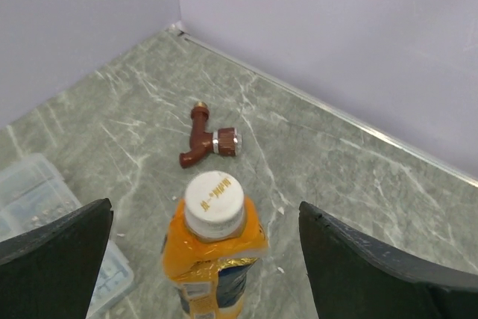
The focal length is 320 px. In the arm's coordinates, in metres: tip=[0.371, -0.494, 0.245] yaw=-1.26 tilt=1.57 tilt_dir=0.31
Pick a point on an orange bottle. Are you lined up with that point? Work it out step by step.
Orange bottle: at (215, 245)
Where the gripper would land if it went straight down: (204, 215)
Offset right in the image ≈ 0.006 m
Offset up in the image ≈ -0.004 m
Image right, in the arm's axes = (cos(yaw), sin(yaw)) = (cos(-1.26), sin(-1.26)) = (0.306, -0.952)
Image up, in the arm's axes = (-sin(yaw), cos(yaw)) = (0.952, 0.306)
Move = offset right × image right + offset up × image up = 0.006 × (0.306, -0.952) + (-0.004) × (0.952, 0.306) = (-0.002, -0.007) m
New position = tip + move = (0.371, -0.494) + (-0.002, -0.007) = (0.369, -0.501) m
Length of the move = √((-0.002)² + (-0.007)²) = 0.007 m
Lined up (within 0.02 m)? 0.007 < 0.02, so yes
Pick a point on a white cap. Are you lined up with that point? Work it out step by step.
White cap: at (215, 195)
Where the gripper would land if it went straight down: (204, 215)
Offset right in the image ≈ 0.005 m
Offset up in the image ≈ 0.010 m
Image right, in the arm's axes = (cos(yaw), sin(yaw)) = (cos(-1.26), sin(-1.26)) = (0.306, -0.952)
Image up, in the arm's axes = (-sin(yaw), cos(yaw)) = (0.952, 0.306)
Move = offset right × image right + offset up × image up = 0.005 × (0.306, -0.952) + 0.010 × (0.952, 0.306) = (0.011, -0.002) m
New position = tip + move = (0.371, -0.494) + (0.011, -0.002) = (0.382, -0.496) m
Length of the move = √(0.011² + (-0.002)²) = 0.011 m
Lined up (within 0.02 m)? 0.011 < 0.02, so yes
